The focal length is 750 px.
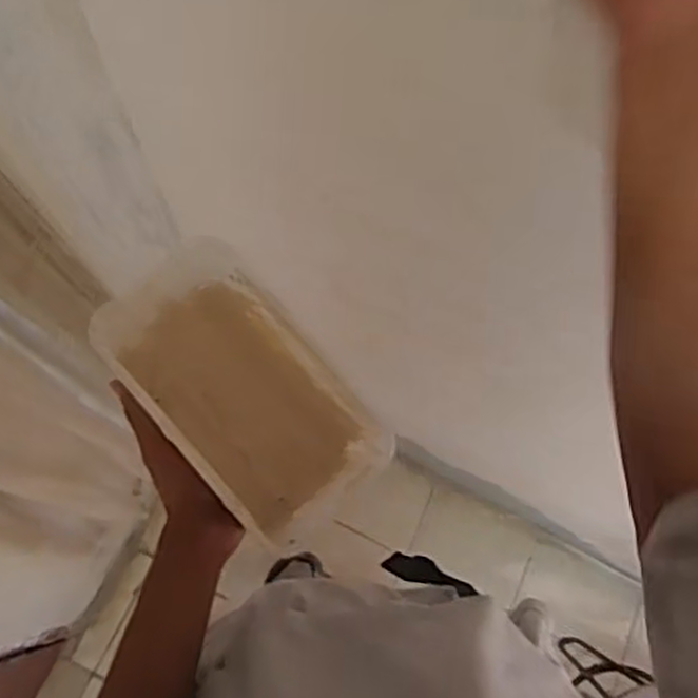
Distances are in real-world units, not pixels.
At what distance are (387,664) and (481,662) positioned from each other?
0.056 m

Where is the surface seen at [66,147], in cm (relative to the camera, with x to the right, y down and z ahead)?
(-32.8, -24.0, 82.8)

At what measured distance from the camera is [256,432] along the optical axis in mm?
640

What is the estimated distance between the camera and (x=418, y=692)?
41.9 centimetres

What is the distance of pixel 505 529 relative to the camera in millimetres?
1967

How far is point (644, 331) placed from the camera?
36.7 cm

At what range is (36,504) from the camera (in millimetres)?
1176

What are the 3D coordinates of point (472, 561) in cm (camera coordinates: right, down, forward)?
(30.3, 50.2, 200.9)

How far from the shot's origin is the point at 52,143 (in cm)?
80.0

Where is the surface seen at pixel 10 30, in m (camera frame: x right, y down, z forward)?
(-0.315, -0.298, 0.643)

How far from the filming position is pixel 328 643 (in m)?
0.519

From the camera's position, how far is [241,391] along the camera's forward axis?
2.103 ft

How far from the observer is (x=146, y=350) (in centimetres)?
62.3
